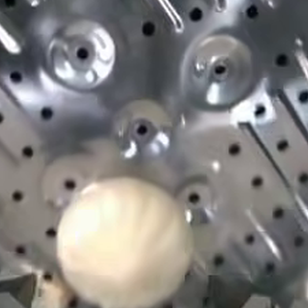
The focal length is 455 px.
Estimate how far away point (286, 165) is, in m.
0.25
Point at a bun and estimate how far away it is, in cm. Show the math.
Location: (122, 243)
Endpoints: (56, 244), (192, 244)
Size in pixels = 192 - 56 = 136 px
True size ≈ 7.2 cm
Distance from the camera = focal length * true size / size in pixels = 455 * 7.2 / 136 = 24.1 cm
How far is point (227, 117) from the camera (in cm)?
24.0
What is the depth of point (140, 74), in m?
0.23
